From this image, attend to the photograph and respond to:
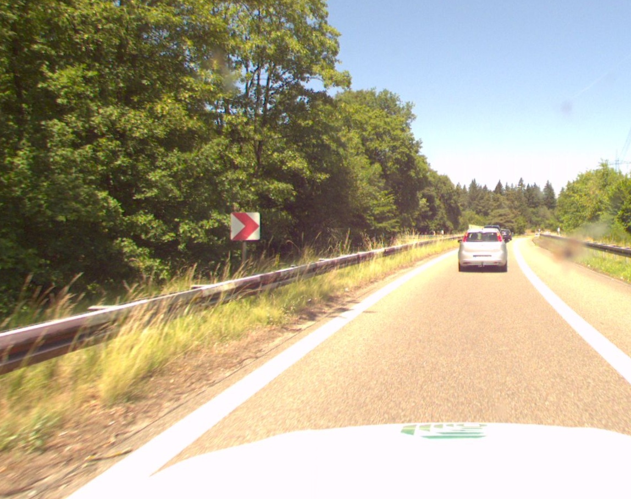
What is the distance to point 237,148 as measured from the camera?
84.2 ft

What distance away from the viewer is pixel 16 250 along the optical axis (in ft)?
44.0

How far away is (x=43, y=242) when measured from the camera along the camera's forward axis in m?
14.6

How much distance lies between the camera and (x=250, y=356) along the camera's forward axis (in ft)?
21.6

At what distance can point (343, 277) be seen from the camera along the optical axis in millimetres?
13915

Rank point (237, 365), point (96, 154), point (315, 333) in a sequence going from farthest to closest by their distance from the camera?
1. point (96, 154)
2. point (315, 333)
3. point (237, 365)

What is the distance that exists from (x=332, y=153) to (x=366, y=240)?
8.18 m

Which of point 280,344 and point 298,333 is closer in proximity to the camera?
point 280,344

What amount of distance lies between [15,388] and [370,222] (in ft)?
102

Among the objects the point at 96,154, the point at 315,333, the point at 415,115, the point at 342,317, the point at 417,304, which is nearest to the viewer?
the point at 315,333

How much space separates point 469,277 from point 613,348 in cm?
936

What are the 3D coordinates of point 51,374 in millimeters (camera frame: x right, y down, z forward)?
(-2076, 1006, 5112)

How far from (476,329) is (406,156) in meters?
33.6

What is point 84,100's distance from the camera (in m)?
16.8

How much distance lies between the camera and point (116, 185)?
15951 mm

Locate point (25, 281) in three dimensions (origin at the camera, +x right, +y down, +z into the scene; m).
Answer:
(-5.91, 0.63, 13.17)

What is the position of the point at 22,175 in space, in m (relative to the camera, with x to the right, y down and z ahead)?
(-6.61, -1.78, 14.45)

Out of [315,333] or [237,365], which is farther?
[315,333]

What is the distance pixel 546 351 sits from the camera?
6.10 meters

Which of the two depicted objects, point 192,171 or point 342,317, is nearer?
point 342,317

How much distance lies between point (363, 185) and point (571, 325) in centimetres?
2327

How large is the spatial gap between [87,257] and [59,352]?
33.8 feet

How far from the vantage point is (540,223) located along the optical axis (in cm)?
7181
